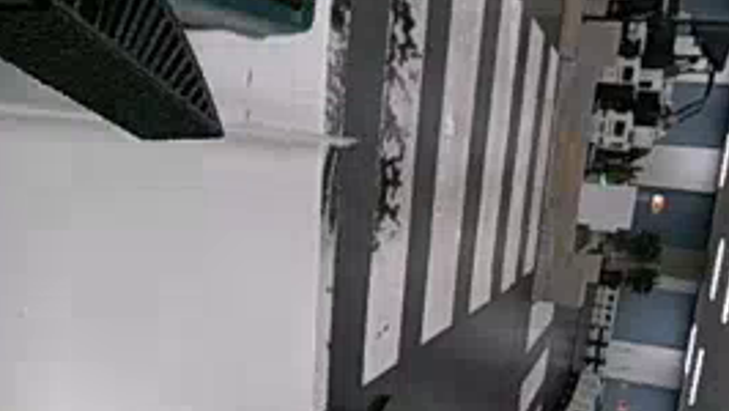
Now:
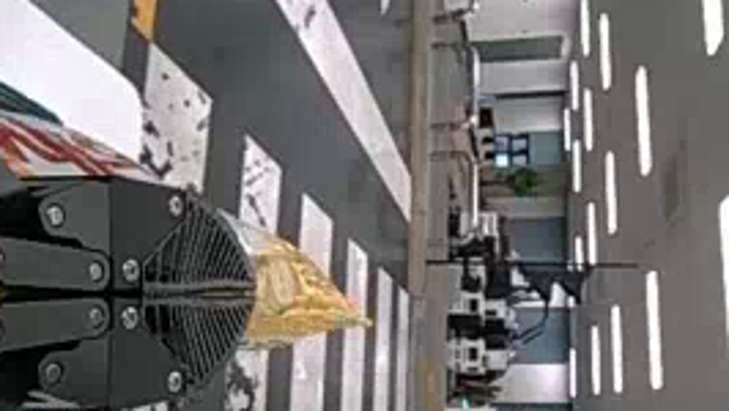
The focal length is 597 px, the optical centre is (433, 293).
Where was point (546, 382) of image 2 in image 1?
[691, 168]
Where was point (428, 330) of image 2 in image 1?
[575, 97]
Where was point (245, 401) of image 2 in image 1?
[397, 149]
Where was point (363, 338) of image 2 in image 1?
[509, 97]
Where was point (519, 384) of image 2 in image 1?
[660, 168]
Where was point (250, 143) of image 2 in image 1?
out of view
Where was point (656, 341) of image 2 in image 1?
out of view
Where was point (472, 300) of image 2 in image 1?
[627, 67]
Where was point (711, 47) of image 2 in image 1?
out of view
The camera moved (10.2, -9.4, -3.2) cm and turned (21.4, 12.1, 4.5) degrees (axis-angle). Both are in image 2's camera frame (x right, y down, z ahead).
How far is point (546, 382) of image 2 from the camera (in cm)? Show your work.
In image 1: (691, 168)
Lens distortion: small
Without the rotation = (691, 168) rotated by (-21.4, -12.1, -4.5) degrees = (548, 381)
Parallax in x = 548 − 546 = 2 px, too small to triangulate
Depth by eye ≈ 1520.0 cm
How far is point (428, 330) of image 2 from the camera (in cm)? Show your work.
In image 1: (575, 97)
Lens distortion: small
Without the rotation = (575, 97) rotated by (-21.4, -12.1, -4.5) degrees = (435, 324)
Parallax in x = 435 − 428 = 7 px, too small to triangulate
Depth by eye ≈ 739.4 cm
